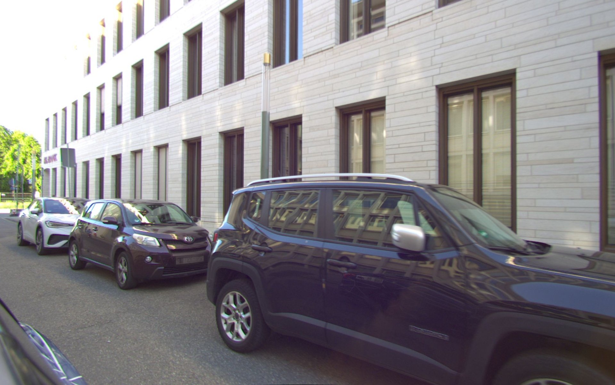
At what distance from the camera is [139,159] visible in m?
15.3

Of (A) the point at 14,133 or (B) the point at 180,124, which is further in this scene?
(A) the point at 14,133

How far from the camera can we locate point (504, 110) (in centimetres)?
592

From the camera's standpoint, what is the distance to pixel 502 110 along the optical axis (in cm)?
595

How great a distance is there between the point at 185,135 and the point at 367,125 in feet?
24.8

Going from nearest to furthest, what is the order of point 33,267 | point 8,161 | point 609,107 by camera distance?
point 609,107, point 33,267, point 8,161

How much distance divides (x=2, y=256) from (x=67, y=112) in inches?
700

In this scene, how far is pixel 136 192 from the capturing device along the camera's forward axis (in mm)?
15510

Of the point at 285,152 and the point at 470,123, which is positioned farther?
the point at 285,152

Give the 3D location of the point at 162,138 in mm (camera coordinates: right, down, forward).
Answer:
(-5909, -2155, 13434)

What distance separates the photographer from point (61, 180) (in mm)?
23225

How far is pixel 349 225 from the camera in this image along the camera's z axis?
4119mm

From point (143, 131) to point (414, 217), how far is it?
15.0 m

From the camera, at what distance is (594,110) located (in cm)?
480

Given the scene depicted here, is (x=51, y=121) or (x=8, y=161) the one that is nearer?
(x=51, y=121)

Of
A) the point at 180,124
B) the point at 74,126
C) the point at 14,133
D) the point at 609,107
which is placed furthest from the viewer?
the point at 14,133

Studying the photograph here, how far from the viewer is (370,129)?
766 cm

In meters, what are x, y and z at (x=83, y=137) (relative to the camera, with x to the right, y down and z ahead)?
(-13.89, -3.30, 20.23)

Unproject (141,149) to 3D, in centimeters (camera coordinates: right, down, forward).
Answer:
(-747, -187, 1475)

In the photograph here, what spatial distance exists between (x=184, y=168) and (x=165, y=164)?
185 centimetres

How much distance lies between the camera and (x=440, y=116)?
253 inches

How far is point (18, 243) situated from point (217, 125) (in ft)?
24.2

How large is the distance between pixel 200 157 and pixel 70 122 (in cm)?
1635
